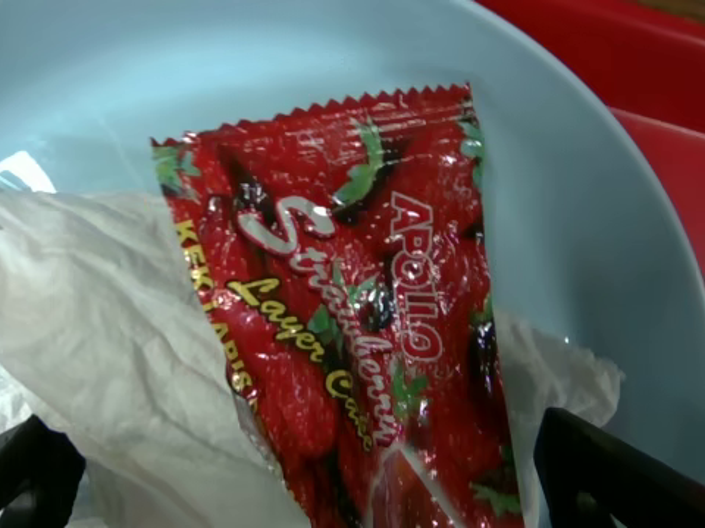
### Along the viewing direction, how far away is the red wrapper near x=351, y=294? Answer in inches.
3.9 inches.

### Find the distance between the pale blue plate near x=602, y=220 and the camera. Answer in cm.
11.3 centimetres.

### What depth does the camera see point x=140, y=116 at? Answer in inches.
3.9 inches.

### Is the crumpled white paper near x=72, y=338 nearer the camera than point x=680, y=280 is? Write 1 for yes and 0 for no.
1

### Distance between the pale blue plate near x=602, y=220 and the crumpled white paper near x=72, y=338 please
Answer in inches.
4.6 inches.

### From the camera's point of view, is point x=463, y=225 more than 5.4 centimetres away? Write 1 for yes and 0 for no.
1

